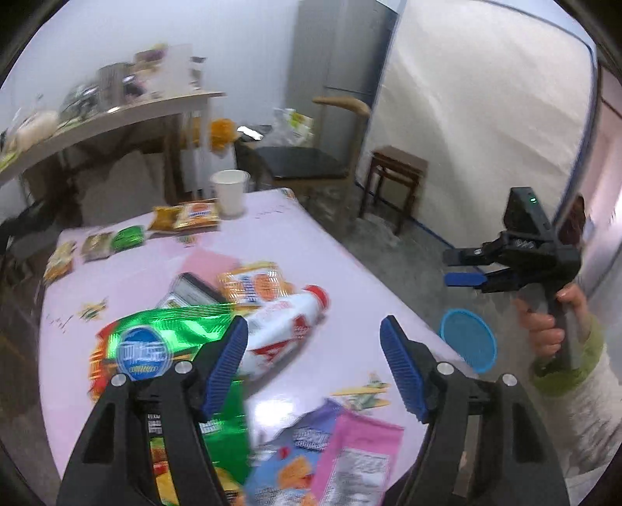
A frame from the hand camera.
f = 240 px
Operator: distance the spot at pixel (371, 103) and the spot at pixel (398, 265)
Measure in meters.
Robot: 1.27
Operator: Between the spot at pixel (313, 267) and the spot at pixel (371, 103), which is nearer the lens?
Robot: spot at pixel (313, 267)
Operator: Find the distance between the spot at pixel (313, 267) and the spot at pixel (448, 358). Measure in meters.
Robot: 0.26
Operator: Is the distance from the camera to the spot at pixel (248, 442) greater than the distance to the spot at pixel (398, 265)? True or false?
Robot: False.
